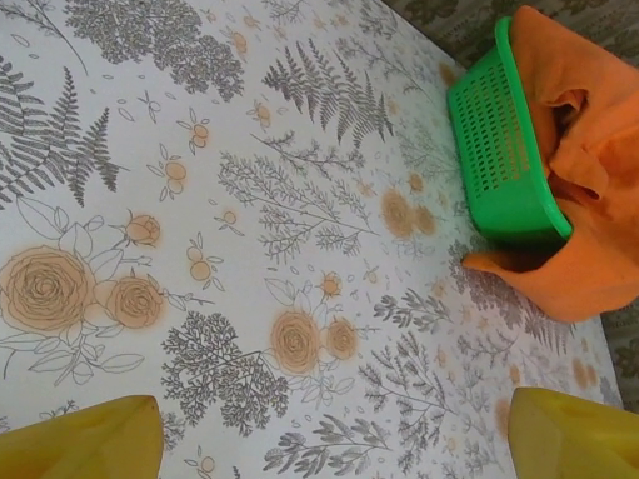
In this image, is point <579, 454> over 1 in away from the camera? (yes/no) Yes
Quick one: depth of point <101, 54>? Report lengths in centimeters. Roughly 27.7 cm.
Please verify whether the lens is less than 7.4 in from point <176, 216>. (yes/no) No
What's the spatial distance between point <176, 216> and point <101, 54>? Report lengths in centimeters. About 10.3 cm.
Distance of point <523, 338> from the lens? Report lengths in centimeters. Its depth is about 52.8 cm.
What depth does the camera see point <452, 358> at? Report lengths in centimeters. The camera is 42.3 cm from point <452, 358>.
